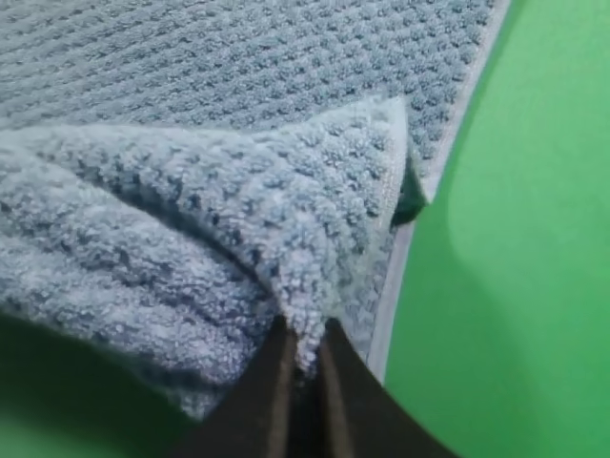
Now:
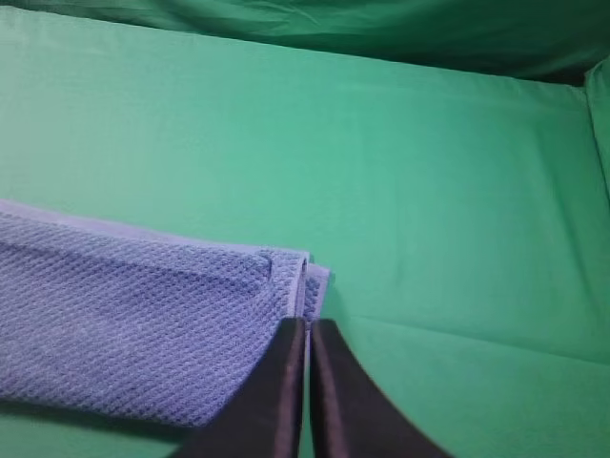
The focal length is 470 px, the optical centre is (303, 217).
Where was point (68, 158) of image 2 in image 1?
out of view
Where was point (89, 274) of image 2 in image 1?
out of view
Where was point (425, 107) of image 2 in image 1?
out of view
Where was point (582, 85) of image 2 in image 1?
out of view
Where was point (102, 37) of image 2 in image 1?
out of view
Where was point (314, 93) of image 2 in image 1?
out of view
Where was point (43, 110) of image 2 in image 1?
out of view
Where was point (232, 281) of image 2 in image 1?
out of view
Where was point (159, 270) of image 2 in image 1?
out of view
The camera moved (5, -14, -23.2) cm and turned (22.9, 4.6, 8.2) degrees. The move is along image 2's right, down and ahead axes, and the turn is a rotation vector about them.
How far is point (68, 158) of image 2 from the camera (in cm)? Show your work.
Same point in image 1: out of view, so can't triangulate
Depth by eye ≈ 57.7 cm
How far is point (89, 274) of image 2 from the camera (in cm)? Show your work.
Same point in image 1: out of view, so can't triangulate
Depth by eye ≈ 48.2 cm
